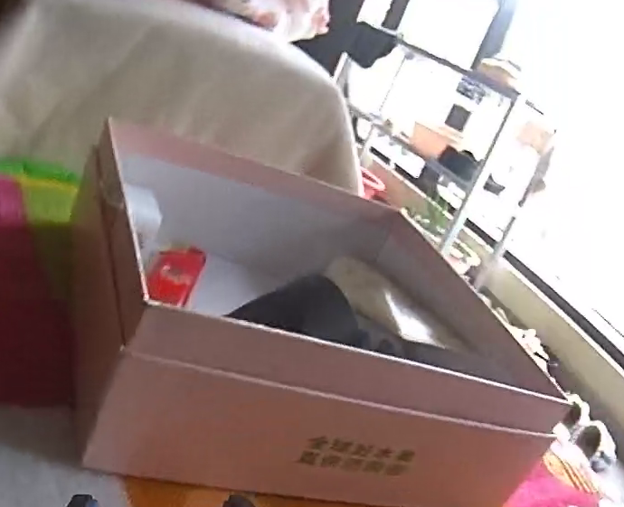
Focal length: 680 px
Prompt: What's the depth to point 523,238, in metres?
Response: 2.52 meters from the camera.

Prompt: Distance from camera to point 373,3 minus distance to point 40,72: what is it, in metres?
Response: Point 373,3 sits 2.94 meters further back.

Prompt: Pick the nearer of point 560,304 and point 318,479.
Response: point 318,479

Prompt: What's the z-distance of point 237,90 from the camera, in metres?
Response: Its depth is about 0.47 meters.

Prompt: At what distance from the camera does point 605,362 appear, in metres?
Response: Its depth is about 2.02 meters.

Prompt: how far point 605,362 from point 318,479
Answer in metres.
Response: Close to 2.03 meters.

